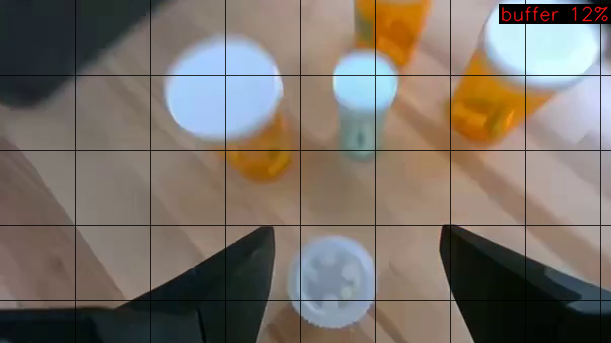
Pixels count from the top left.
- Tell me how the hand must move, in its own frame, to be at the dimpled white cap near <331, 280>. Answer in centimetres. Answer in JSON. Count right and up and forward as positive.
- {"right_cm": -1.1, "up_cm": -1.2, "forward_cm": -0.7}
